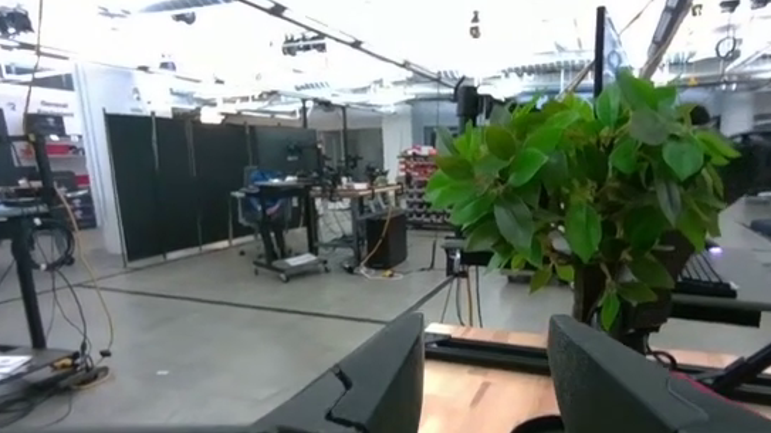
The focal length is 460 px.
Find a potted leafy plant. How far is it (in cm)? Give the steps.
Position in the image: (578, 185)
Opposite edges: (508, 266), (662, 86)
Apparent size = sqrt((662 - 508)^2 + (266 - 86)^2) = 237 px
Actual size: about 17.7 cm
Distance = focal length * actual size / apparent size = 460 * 17.7 / 237 = 34.4 cm
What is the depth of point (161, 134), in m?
4.726
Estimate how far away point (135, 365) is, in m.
2.933
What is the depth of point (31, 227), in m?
2.443
